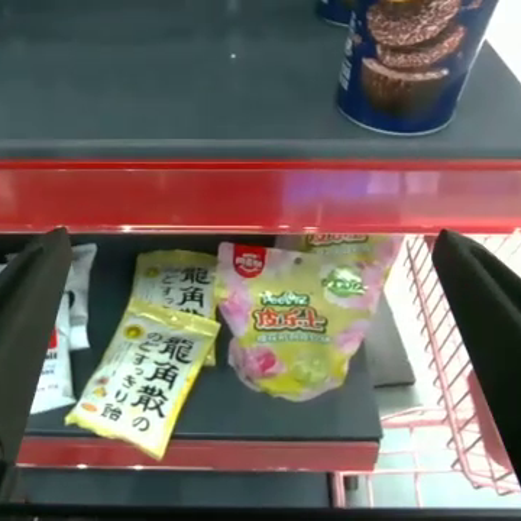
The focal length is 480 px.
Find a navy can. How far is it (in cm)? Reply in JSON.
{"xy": [411, 60], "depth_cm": 21.8}
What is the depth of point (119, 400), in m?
0.580
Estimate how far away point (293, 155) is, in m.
0.242
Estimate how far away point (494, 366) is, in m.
0.097
